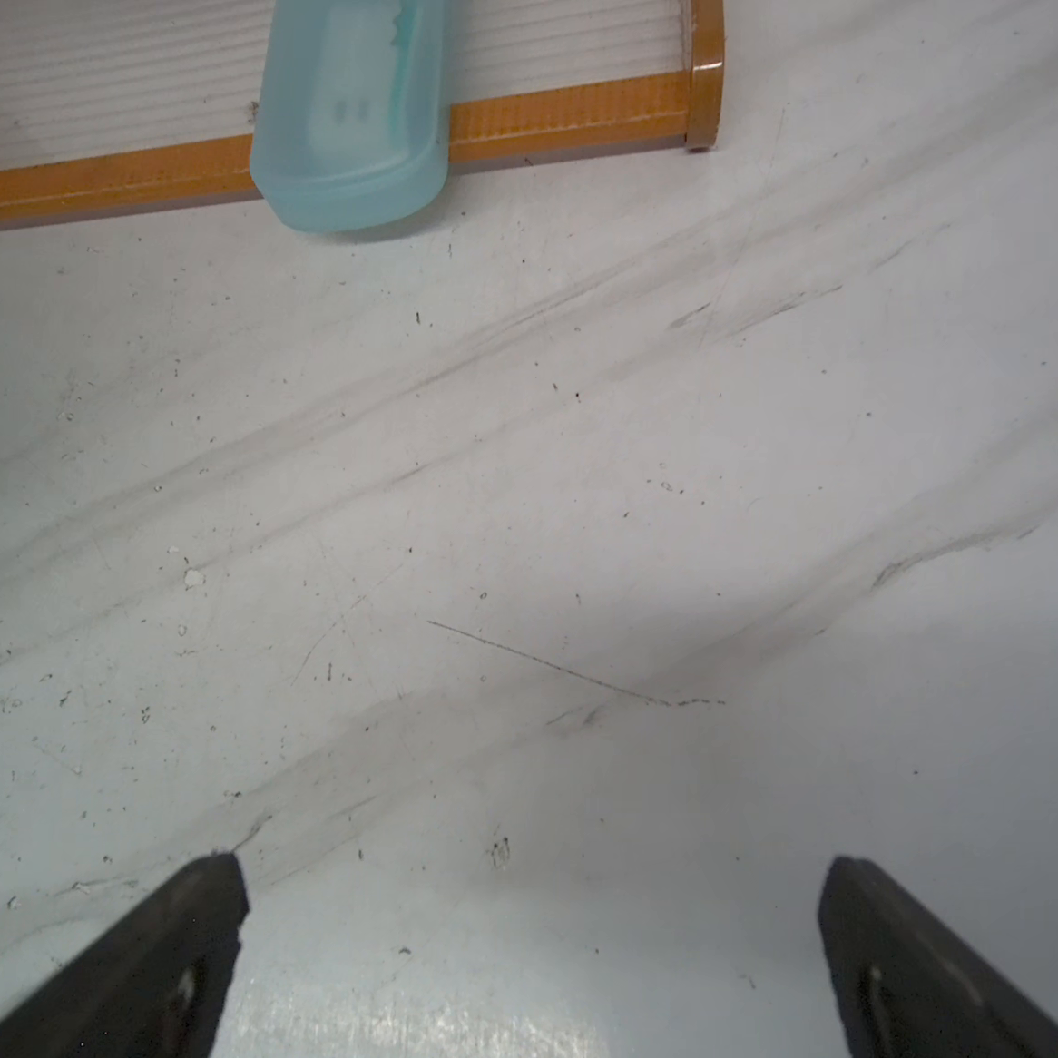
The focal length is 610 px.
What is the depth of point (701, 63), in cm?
21.5
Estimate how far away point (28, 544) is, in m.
0.24
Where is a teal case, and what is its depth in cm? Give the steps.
Pixel: (347, 164)
Endpoints: (257, 116), (448, 116)
Apparent size = 448 − 257 = 191 px
Physical size ≈ 7.6 cm
Distance from the camera = focal length × physical size ÷ apparent size = 610 × 7.6 ÷ 191 = 24.3 cm
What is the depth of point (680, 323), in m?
0.22
